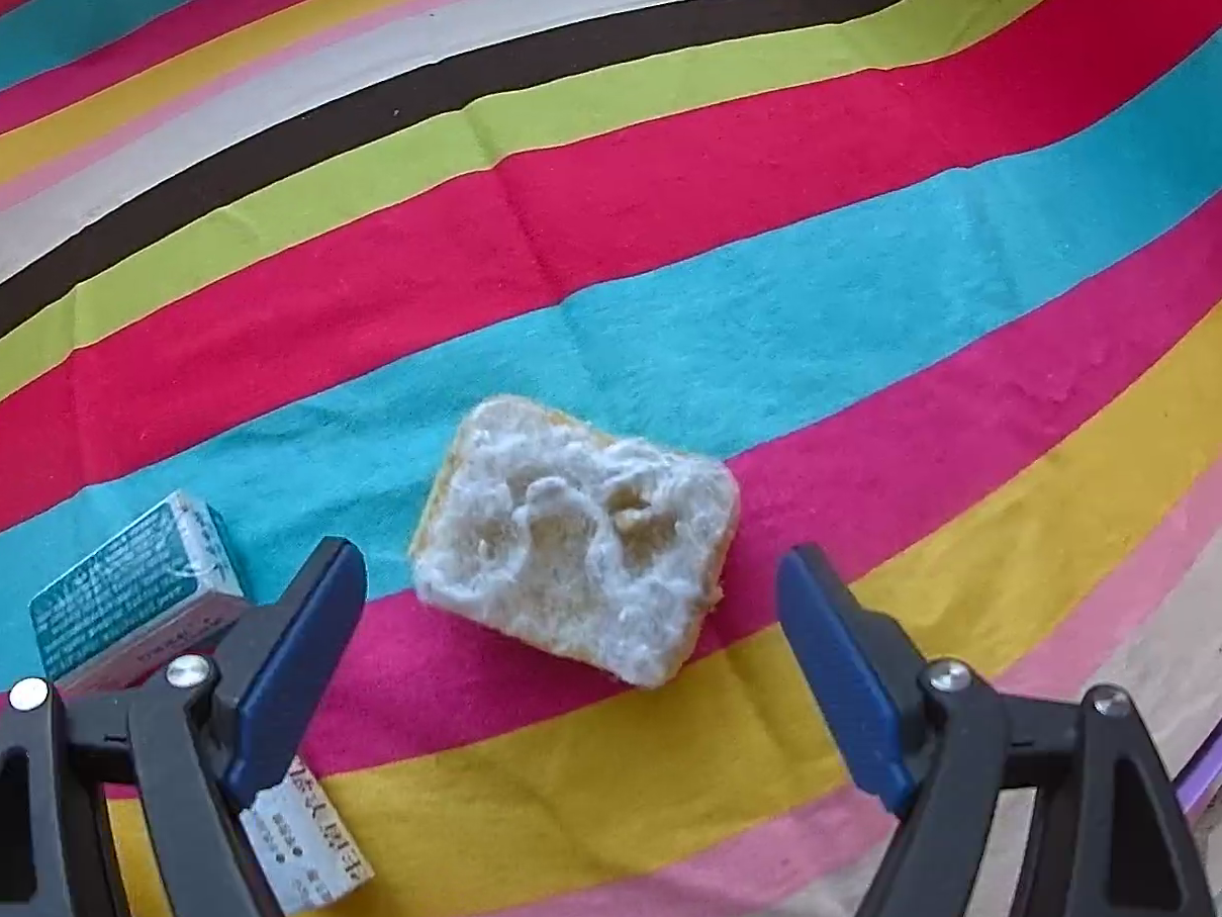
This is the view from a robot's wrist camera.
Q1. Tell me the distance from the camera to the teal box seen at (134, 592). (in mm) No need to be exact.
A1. 121 millimeters.

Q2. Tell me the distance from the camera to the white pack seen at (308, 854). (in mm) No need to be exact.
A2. 95 millimeters.

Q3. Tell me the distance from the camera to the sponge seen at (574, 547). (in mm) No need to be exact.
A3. 119 millimeters.

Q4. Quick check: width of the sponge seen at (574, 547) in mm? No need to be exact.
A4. 64 millimeters.

